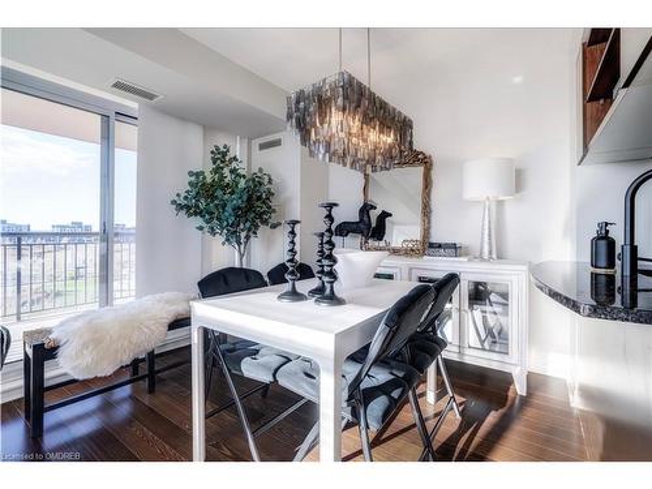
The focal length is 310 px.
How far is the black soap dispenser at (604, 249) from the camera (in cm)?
118.1
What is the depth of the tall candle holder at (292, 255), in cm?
145.8
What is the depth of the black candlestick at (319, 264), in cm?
142.1
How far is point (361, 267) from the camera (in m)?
1.68
